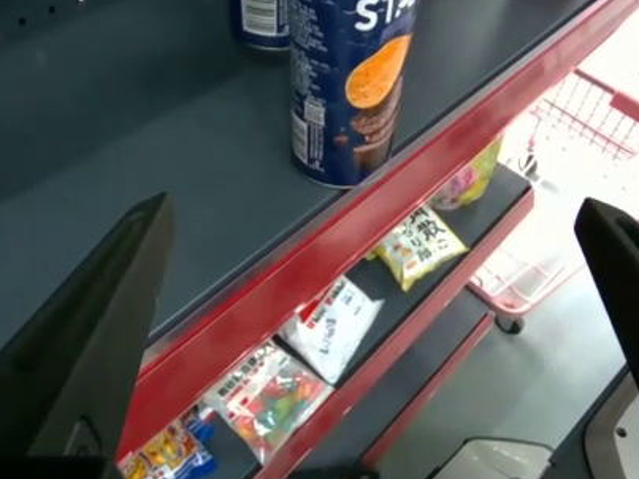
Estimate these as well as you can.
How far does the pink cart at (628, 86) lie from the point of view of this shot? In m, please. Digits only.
0.737
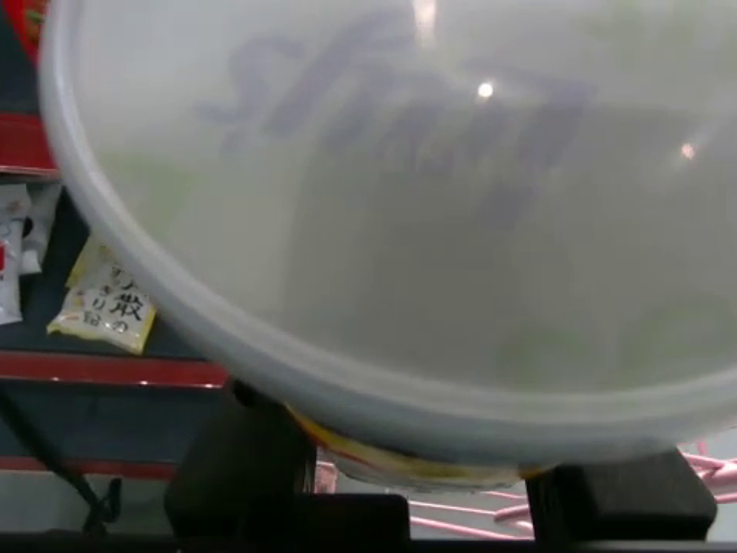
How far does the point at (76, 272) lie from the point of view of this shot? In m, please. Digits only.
0.720
